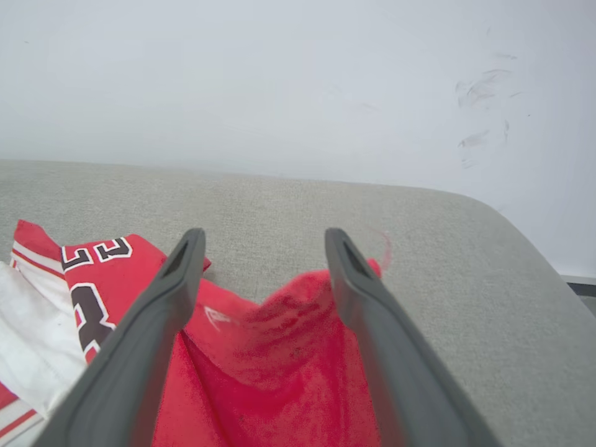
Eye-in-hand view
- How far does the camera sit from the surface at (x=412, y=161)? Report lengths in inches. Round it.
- ~24 inches
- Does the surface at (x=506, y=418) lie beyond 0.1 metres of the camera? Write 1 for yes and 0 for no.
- 1
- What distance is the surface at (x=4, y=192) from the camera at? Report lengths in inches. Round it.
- ~14 inches
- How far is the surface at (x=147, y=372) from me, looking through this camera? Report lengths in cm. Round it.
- ~6 centimetres
